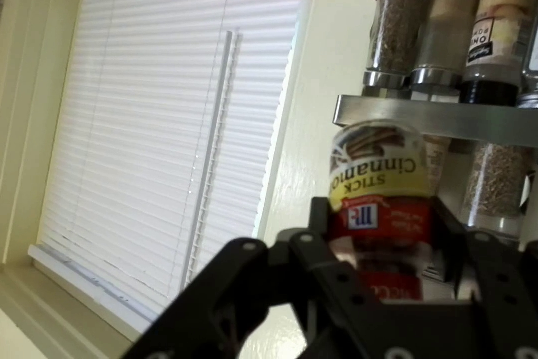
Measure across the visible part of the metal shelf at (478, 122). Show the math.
Actual size ~ 2.4 cm
Endpoints: (477, 140), (480, 105)
Apparent size = sqrt((480 - 477)**2 + (140 - 105)**2) = 35 px
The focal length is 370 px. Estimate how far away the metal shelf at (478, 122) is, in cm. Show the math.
Distance from the camera = focal length * actual size / apparent size = 370 * 2.4 / 35 = 25.4 cm
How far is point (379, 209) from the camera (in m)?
0.14
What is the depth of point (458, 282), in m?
0.13
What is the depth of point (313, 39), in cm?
40.1
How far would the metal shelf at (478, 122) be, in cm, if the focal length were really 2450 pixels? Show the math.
Distance from the camera = focal length * actual size / apparent size = 2450 * 2.4 / 35 = 168.0 cm
